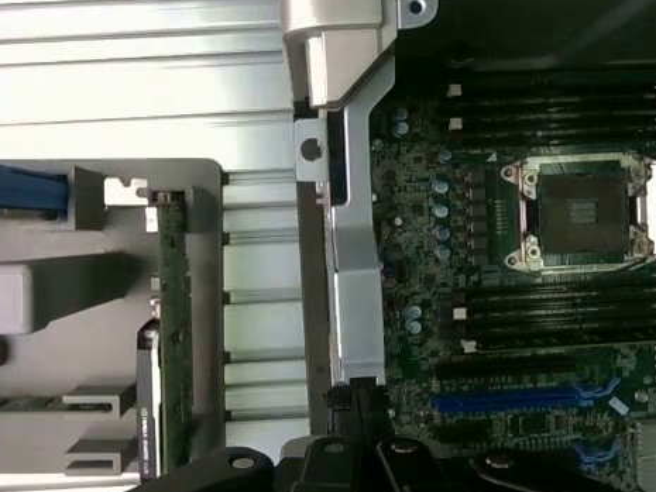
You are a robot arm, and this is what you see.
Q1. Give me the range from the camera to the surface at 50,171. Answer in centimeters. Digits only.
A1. 31.9

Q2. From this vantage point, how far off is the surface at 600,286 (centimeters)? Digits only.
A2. 35.4

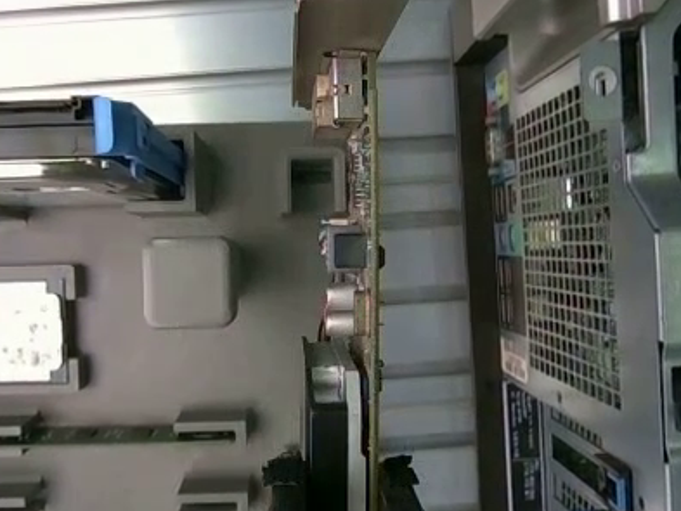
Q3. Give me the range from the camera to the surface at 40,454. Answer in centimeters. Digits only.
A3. 34.6

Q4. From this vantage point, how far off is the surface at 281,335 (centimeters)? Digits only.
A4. 35.5

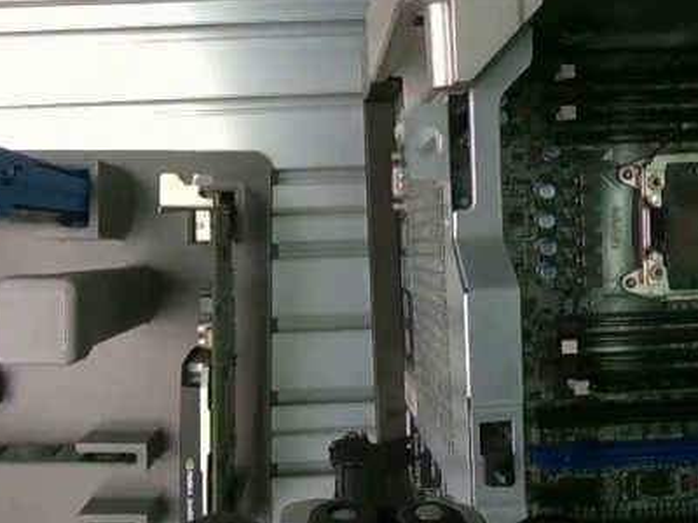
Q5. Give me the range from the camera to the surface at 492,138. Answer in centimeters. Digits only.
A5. 21.9

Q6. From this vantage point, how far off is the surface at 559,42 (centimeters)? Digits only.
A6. 33.6

